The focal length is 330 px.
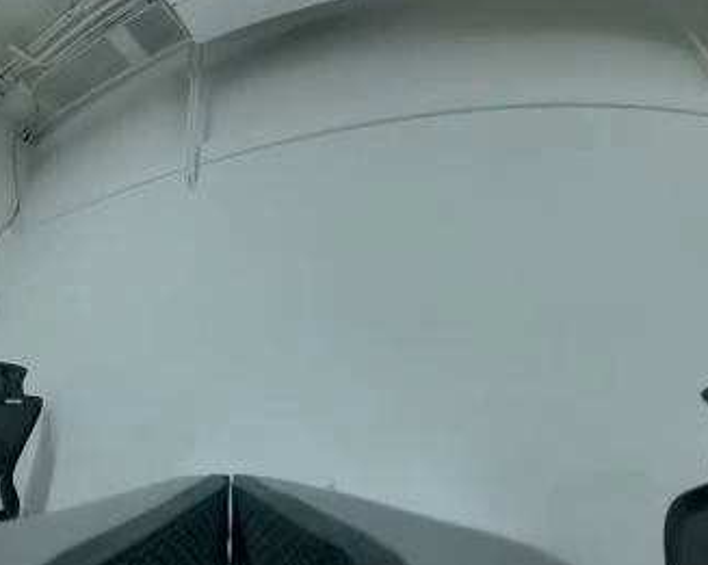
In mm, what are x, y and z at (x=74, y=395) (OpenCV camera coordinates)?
(-1050, 437, 899)

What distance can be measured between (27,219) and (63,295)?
0.83 metres

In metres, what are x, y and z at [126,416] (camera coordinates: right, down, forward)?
(-0.750, 0.465, 0.867)

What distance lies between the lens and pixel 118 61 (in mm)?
1321

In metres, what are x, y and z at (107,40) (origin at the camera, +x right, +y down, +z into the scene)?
(-1.150, -1.353, 1.191)

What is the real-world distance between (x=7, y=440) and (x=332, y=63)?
1.97 meters

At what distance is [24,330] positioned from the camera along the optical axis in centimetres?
102.8

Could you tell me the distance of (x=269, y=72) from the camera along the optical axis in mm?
1332

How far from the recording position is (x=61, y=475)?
76.7cm

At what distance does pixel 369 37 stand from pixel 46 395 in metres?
2.02

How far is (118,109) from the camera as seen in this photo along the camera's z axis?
1.53 metres

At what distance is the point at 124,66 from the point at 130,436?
1.92m

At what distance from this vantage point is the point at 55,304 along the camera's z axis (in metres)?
1.07

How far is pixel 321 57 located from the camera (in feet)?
4.19

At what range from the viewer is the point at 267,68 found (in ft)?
4.39

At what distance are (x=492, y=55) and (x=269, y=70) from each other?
0.91 meters

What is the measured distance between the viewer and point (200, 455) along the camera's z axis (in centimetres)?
81.7
